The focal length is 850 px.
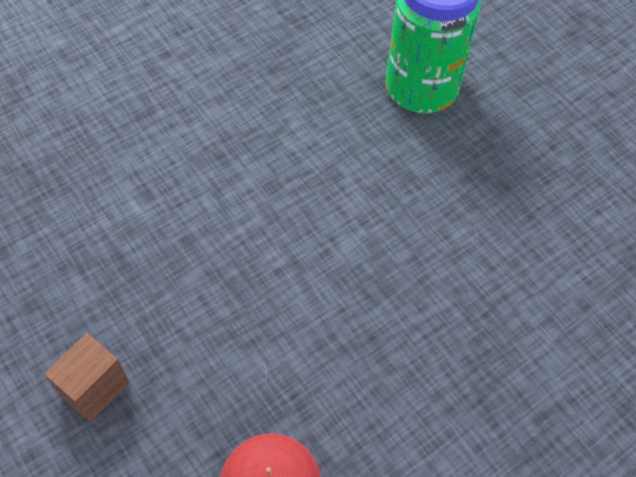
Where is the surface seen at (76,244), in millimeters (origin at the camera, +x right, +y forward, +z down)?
(-177, 623, 5)

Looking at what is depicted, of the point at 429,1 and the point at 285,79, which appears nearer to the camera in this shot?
the point at 429,1

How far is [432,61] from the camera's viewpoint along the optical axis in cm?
62.7

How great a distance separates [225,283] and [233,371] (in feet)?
0.219

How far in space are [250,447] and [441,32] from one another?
1.034 ft

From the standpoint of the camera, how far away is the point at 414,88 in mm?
658

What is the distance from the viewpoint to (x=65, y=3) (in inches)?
29.14

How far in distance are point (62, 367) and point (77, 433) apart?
0.170ft

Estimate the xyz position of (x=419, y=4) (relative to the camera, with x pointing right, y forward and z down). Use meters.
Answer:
(0.071, 0.589, -0.163)

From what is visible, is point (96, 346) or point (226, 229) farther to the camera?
point (226, 229)

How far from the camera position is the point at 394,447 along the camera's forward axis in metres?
0.553

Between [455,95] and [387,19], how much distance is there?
0.354ft

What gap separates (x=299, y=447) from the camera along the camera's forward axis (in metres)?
0.506

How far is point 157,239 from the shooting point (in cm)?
62.6

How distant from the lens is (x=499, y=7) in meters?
0.749

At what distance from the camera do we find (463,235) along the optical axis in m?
0.633

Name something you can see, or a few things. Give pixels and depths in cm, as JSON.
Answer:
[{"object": "block", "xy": [87, 377], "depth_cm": 52.9}]
